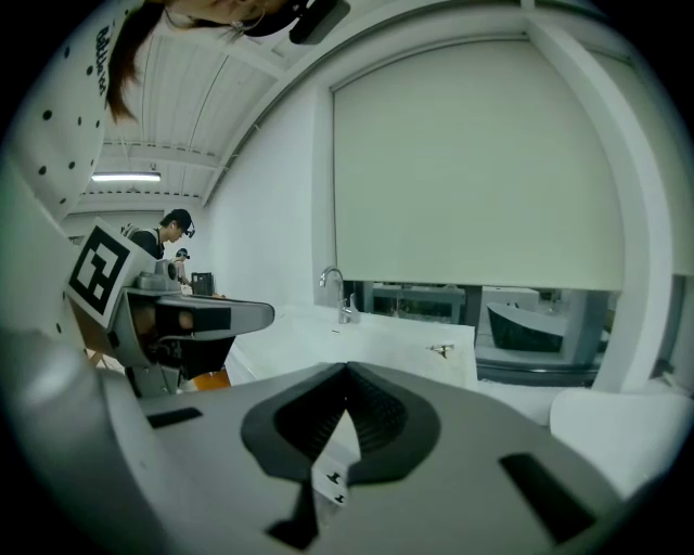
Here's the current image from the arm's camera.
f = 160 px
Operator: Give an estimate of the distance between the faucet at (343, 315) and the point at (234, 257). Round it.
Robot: 6 ft
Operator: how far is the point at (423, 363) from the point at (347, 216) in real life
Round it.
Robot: 3 ft
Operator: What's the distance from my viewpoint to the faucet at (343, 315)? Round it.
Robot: 2 ft
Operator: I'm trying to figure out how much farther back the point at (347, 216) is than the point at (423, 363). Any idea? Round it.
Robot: 2 ft
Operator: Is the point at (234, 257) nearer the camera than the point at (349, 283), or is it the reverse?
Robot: The point at (349, 283)
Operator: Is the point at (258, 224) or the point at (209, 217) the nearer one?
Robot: The point at (258, 224)
